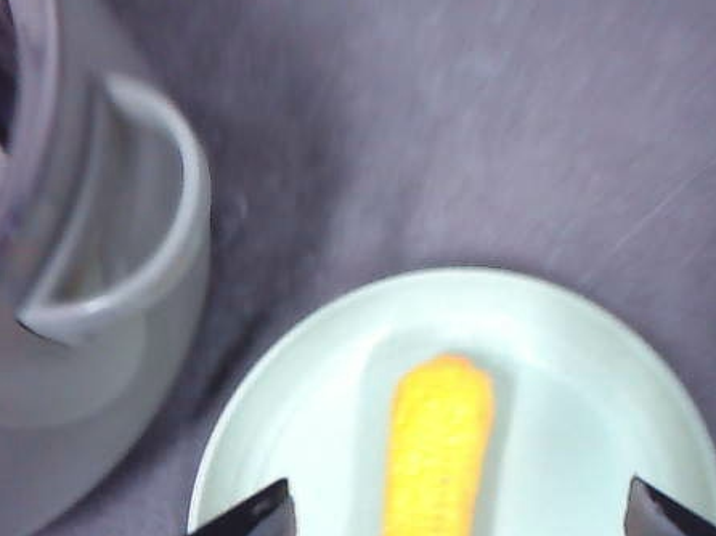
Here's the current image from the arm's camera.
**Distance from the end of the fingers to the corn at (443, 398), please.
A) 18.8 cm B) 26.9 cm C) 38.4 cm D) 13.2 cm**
D) 13.2 cm

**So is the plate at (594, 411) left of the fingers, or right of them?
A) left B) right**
B) right

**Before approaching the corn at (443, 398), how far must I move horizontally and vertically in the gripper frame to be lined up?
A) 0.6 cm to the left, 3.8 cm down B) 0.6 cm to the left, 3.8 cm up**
A) 0.6 cm to the left, 3.8 cm down

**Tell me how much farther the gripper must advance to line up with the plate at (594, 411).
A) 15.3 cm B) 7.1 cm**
A) 15.3 cm

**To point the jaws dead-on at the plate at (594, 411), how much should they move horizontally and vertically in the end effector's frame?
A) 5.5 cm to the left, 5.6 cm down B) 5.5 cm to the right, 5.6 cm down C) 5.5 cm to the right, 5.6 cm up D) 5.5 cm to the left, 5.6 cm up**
B) 5.5 cm to the right, 5.6 cm down

